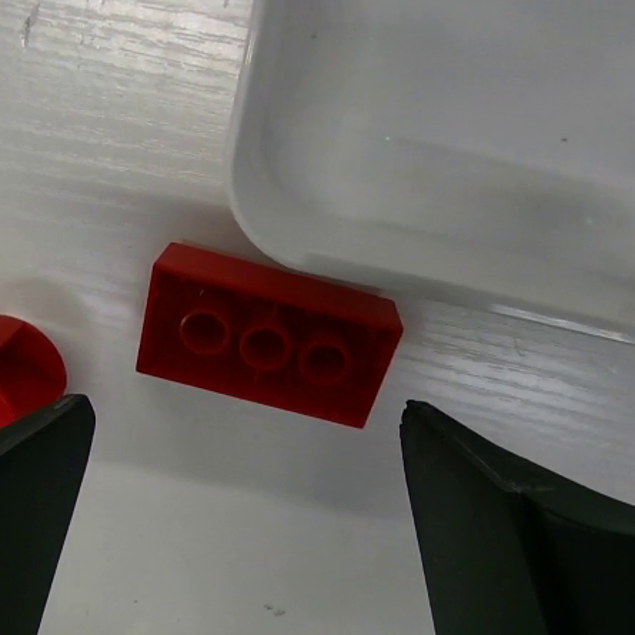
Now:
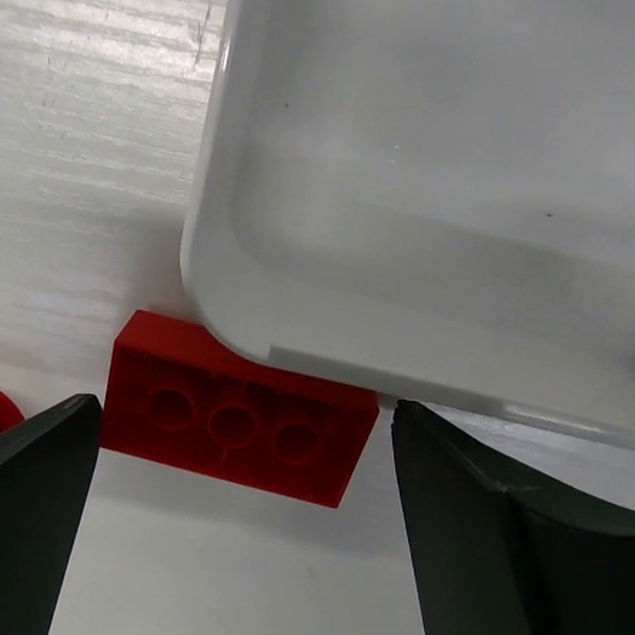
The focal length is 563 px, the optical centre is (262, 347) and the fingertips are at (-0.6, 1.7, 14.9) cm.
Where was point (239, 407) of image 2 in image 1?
[270, 329]
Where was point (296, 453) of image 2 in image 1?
[324, 373]
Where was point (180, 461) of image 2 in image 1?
[214, 385]
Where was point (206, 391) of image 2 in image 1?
[239, 315]
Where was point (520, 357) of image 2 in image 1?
[534, 277]
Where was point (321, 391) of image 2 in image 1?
[350, 310]
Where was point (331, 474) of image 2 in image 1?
[358, 393]
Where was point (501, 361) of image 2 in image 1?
[517, 278]
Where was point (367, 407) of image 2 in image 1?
[392, 326]
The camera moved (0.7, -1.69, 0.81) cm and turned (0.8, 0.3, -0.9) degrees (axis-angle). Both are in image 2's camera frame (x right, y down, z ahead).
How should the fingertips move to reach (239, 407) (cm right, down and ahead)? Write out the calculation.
Match in image 1: (270, 329)
Lens distortion: small
Corrected for the turn = (270, 329) rotated by (-0.8, -0.3, 0.9) degrees = (267, 337)
Disparity in y = 337 - 407 = -70 px
Pixels from centre = 337 - 347 = -10 px
Depth = (focal length * move down - pixels from centre * move ahead) / disparity = (563 * (-1.69) - (-10) * 0.81) / (-70) = (-951.47 - (-8.1)) / (-70) = -943.37 / (-70) = 13.5 cm
Right of the camera = (x - centre x) * depth / focal length = (239 - 262) * 13.5 / 563 = -0.6 cm
Down from the camera = (y - centre y) * depth / focal length = (407 - 347) * 13.5 / 563 = 1.4 cm
From the fingertips = (right, down, depth) - fingertips = (-0.6, 1.4, 13.5) - (-0.6, 1.7, 14.9) = (0.0, -0.3, -1.4) cm
Between the fingers? maybe
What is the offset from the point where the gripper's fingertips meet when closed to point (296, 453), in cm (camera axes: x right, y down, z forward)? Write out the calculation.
Match in image 1: (324, 373)
Lens distortion: small
Corrected for the turn = (324, 373) rotated by (-0.8, -0.3, 0.9) degrees = (321, 382)
Disparity in y = 382 - 453 = -71 px
Pixels from centre = 382 - 347 = 35 px
Depth = (focal length * move down - pixels from centre * move ahead) / disparity = (563 * (-1.69) - 35 * 0.81) / (-71) = (-951.47 - 28.35) / (-71) = -979.82 / (-71) = 13.8 cm
Right of the camera = (x - centre x) * depth / focal length = (296 - 262) * 13.8 / 563 = 0.8 cm
Down from the camera = (y - centre y) * depth / focal length = (453 - 347) * 13.8 / 563 = 2.6 cm
From the fingertips = (right, down, depth) - fingertips = (0.8, 2.6, 13.8) - (-0.6, 1.7, 14.9) = (1.4, 0.9, -1.1) cm
Between the fingers? yes
